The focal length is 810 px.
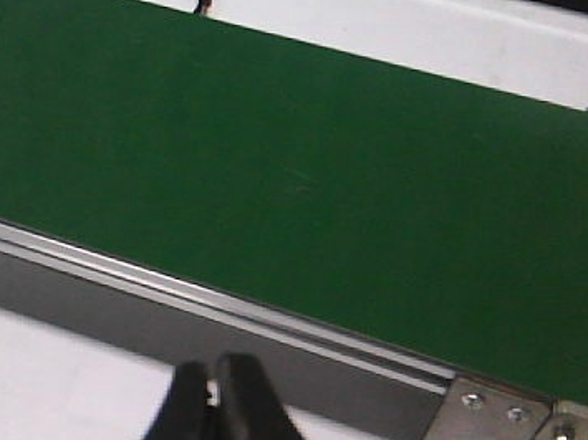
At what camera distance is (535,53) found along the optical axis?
0.510m

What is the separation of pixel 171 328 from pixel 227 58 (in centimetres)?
13.1

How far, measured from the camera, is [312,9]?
0.518 metres

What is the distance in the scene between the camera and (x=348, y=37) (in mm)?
505

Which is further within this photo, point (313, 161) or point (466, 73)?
point (466, 73)

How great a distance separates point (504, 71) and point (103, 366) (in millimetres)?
294

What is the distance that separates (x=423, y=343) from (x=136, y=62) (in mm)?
183

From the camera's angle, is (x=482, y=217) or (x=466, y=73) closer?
(x=482, y=217)

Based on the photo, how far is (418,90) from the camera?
1.244 feet

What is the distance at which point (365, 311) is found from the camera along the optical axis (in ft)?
1.001

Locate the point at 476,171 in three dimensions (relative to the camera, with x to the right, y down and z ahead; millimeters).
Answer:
(76, -21, 353)

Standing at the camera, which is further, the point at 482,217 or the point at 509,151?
the point at 509,151

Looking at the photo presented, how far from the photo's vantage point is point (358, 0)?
0.527 meters

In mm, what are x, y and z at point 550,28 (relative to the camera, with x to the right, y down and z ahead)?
(158, -119, 525)

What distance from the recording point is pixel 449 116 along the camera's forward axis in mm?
371

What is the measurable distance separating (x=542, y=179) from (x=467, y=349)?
0.304 ft

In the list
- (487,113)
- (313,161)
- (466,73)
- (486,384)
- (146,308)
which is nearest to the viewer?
(486,384)

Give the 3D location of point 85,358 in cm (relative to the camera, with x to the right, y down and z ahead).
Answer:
(-9.2, 6.1, 35.7)

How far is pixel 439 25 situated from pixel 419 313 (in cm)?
26.6

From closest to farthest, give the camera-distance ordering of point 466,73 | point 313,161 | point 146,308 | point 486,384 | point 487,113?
point 486,384 → point 146,308 → point 313,161 → point 487,113 → point 466,73

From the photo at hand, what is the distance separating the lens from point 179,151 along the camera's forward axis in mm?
344

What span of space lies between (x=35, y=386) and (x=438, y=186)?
0.628ft

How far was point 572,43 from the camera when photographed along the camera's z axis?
51.8 cm
